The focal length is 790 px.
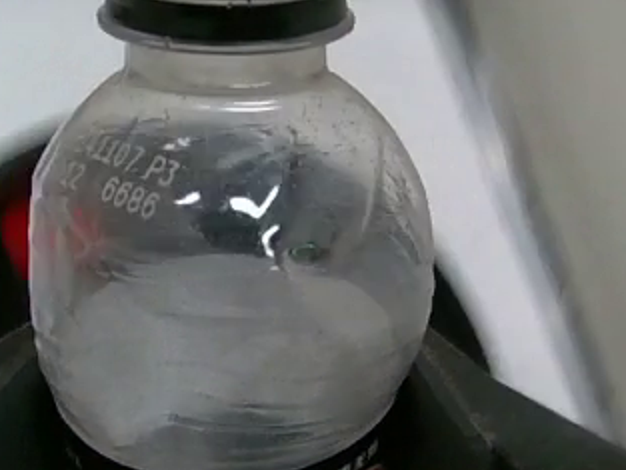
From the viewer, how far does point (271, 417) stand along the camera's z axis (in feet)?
0.326

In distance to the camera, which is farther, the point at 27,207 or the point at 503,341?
the point at 503,341

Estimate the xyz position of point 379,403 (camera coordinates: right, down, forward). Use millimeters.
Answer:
(9, 23, 109)

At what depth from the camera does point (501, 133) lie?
79.4 cm

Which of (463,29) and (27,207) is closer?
(27,207)

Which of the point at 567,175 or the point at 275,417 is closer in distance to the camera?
the point at 275,417

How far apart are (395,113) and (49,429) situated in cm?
62.4

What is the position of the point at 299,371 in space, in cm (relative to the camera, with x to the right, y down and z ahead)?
(-0.2, 1.7, 9.8)

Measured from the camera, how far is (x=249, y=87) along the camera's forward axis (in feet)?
0.319

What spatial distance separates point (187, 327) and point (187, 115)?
2.6 centimetres

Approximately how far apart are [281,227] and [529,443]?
0.037m

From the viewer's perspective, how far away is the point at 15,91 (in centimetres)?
54.0

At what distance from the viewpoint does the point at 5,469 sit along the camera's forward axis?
4.14 inches

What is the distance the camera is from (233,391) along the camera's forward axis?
3.83 inches

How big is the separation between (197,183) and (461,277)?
62.3cm

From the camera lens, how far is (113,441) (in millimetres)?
103

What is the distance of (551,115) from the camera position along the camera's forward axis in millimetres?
791

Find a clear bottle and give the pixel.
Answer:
(223, 295)
